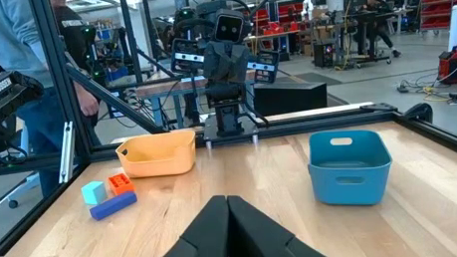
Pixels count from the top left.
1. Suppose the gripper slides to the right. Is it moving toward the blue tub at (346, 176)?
Yes
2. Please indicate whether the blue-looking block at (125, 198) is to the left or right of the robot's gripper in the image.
Left
